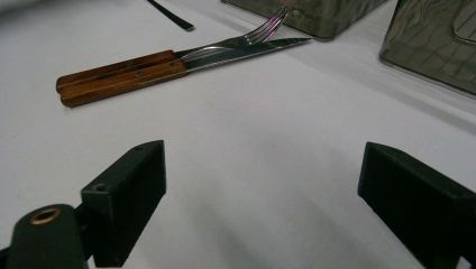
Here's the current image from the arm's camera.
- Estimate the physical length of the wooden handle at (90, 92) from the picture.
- 9.6 cm.
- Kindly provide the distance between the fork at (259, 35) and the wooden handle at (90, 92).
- 14.6 cm.
